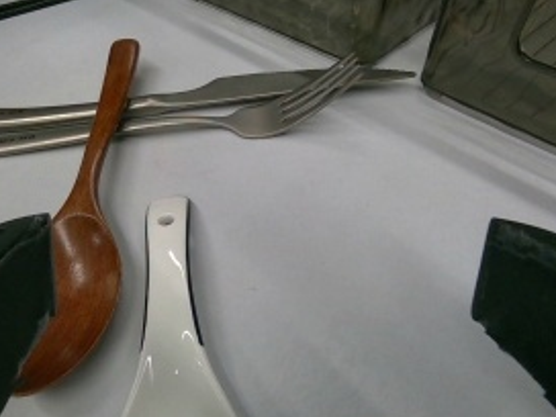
Say the depth of the white spoon at pixel (168, 342).
Answer: 12.9 centimetres
Say the depth of the surface at (387, 270).
Answer: 15.8 centimetres
Say the depth of the surface at (540, 168).
Answer: 18.8 centimetres
Say the depth of the surface at (546, 360).
Answer: 7.9 centimetres
